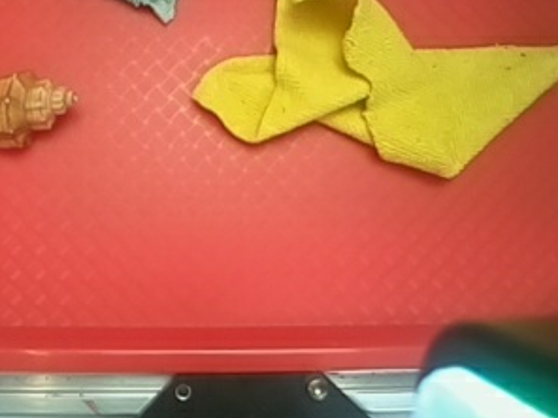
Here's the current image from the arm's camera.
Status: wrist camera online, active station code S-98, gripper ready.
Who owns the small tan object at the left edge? I can't tell that from the photo.
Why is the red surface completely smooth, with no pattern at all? It isn't; it has a woven-looking texture.
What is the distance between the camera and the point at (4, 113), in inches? 10
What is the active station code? The active station code is S-98.
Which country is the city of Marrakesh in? Morocco
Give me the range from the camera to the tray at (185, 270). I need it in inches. 12
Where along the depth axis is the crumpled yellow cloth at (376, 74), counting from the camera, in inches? 11
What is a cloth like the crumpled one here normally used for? It is normally used for wiping and cleaning surfaces.
